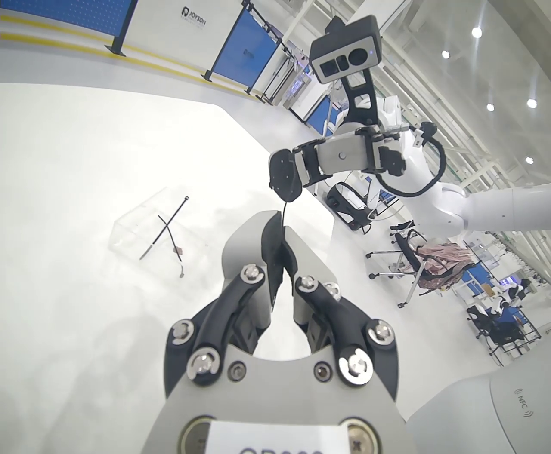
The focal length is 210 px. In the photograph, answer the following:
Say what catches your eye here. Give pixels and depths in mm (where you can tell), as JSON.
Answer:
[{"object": "tray", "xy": [129, 228], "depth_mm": 247}, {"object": "thin black plastic zip tie", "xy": [284, 215]}]

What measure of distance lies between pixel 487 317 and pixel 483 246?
1.480 meters

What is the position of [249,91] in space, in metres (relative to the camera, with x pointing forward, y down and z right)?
(3.817, -2.569, -0.577)

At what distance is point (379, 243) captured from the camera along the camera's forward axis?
3007 millimetres

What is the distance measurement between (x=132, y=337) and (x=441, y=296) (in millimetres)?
4217

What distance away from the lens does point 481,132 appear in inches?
152.30

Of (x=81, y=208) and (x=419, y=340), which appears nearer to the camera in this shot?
(x=81, y=208)

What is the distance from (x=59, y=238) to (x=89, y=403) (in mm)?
153

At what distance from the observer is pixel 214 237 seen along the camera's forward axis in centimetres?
32.8

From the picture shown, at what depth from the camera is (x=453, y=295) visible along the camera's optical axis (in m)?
3.773

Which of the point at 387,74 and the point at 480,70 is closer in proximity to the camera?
the point at 480,70

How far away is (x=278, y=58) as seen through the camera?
3.753 metres

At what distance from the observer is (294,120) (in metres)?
4.769

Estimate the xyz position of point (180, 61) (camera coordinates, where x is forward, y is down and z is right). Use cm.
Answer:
(240.4, -202.7, -122.6)

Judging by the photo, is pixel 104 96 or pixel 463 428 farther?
pixel 104 96

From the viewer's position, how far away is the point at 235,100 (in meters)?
3.215

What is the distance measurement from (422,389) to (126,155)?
2.267 m

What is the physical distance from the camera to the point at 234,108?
9.566ft
